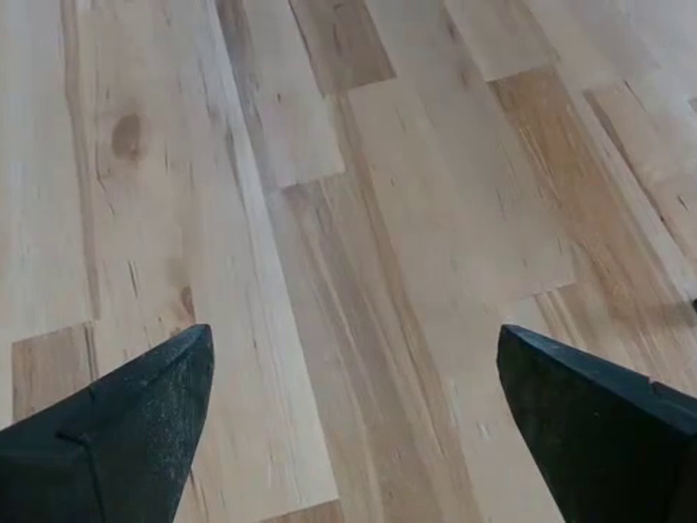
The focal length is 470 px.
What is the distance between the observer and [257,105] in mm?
257

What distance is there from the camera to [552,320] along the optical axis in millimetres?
210

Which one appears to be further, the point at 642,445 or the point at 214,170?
the point at 214,170

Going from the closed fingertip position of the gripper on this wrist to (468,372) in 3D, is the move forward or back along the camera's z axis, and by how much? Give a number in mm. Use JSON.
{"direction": "forward", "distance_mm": 92}

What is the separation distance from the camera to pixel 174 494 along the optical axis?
0.082m

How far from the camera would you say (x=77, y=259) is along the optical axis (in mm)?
225

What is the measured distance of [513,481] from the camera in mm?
186

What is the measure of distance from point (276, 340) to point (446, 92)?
159 millimetres

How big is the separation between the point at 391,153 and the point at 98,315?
0.164m

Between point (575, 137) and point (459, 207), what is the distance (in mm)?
72

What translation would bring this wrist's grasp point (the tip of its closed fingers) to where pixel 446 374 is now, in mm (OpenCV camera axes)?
(38, 29, 92)

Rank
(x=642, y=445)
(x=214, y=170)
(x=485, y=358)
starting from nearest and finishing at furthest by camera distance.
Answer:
(x=642, y=445) → (x=485, y=358) → (x=214, y=170)

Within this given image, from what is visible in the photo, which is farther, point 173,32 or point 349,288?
point 173,32

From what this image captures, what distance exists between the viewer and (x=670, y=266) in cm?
21.8

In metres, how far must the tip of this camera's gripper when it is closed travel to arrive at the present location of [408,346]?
0.101

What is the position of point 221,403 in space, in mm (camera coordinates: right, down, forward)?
(-55, 61, 199)

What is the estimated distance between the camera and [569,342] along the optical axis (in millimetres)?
206

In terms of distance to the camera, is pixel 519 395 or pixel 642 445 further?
pixel 519 395

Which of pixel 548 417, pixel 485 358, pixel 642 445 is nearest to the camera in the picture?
pixel 642 445

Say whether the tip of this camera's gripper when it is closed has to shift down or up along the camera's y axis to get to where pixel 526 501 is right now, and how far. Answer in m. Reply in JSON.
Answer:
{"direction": "down", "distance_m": 0.073}

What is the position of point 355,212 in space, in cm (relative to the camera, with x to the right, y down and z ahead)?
(0.3, -2.4, 23.1)

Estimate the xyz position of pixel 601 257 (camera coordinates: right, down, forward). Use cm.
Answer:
(11.4, -0.2, 22.0)

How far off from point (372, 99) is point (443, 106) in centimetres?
3.8

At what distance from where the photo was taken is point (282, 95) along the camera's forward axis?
259mm

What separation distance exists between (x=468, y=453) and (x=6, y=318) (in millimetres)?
218

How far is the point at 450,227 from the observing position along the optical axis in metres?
0.227

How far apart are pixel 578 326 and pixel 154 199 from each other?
0.209m
